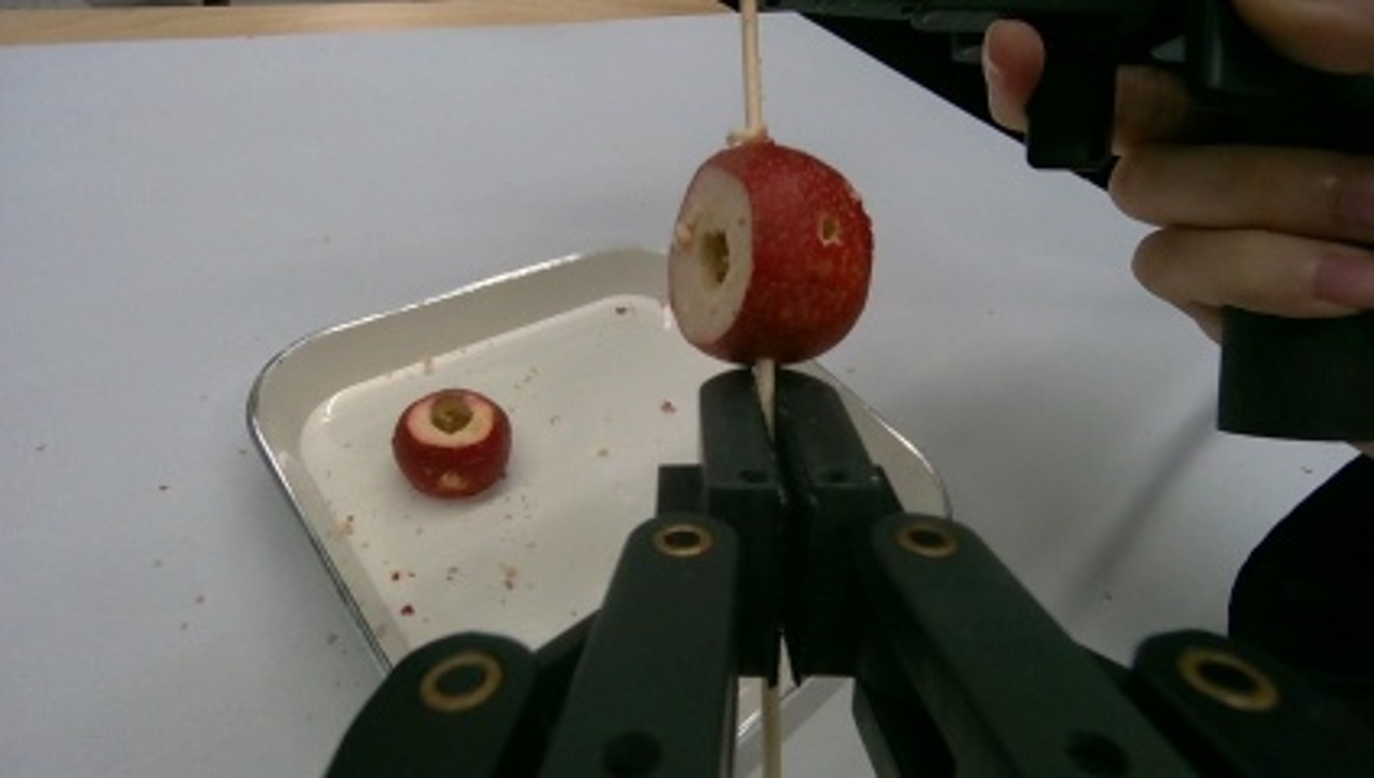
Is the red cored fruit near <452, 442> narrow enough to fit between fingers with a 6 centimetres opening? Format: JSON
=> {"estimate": true}
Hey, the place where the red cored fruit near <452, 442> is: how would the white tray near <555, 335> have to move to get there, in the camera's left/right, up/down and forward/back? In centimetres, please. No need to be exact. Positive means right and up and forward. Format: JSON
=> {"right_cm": -1, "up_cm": -3, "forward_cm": -6}
